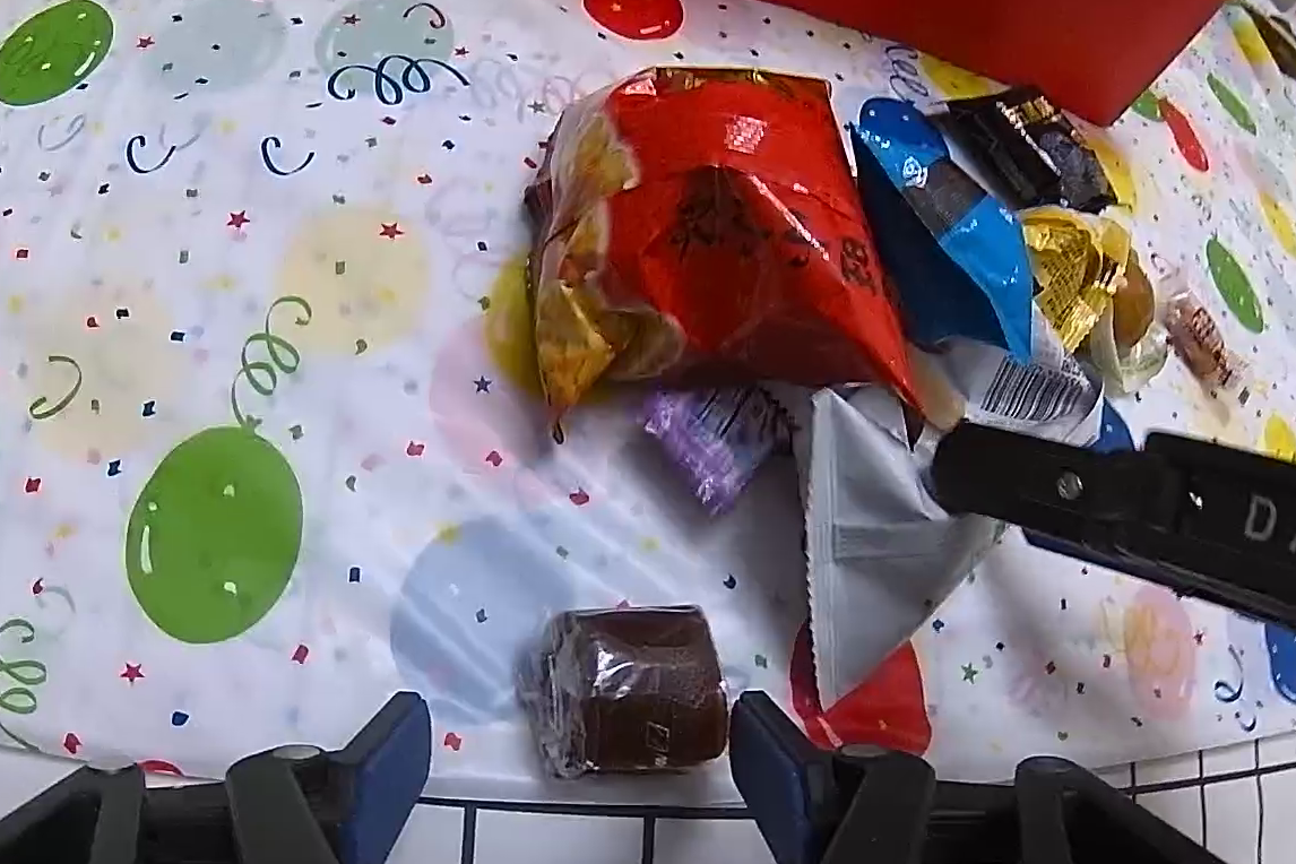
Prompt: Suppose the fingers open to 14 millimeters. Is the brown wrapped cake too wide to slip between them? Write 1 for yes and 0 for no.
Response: 1

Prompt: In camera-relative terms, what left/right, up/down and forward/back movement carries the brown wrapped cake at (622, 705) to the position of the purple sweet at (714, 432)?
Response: right 23 millimeters, then up 52 millimeters, then forward 43 millimeters

